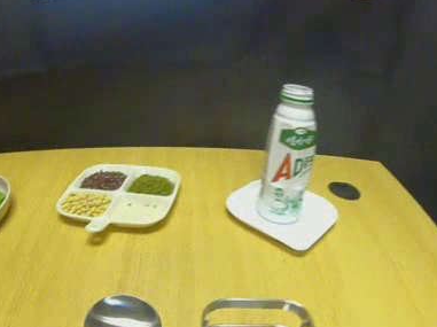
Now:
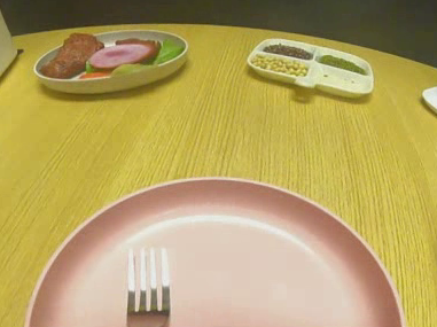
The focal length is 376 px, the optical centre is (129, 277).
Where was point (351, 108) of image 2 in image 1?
[142, 240]
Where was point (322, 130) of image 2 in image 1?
[105, 273]
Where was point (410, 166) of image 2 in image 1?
[182, 295]
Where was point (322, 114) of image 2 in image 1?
[111, 253]
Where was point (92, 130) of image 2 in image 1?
out of view
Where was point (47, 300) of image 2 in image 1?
out of view
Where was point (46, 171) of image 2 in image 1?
out of view
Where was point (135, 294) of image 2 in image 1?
out of view
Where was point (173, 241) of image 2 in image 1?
out of view
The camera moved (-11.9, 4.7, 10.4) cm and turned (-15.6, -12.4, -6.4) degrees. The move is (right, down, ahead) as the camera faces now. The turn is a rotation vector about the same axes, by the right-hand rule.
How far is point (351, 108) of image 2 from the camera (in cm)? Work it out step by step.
In image 1: (142, 240)
Lens distortion: too large to triangulate
Estimated depth: about 33.0 cm
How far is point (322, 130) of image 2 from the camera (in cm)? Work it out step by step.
In image 1: (105, 273)
Lens distortion: too large to triangulate
Estimated depth: about 31.0 cm
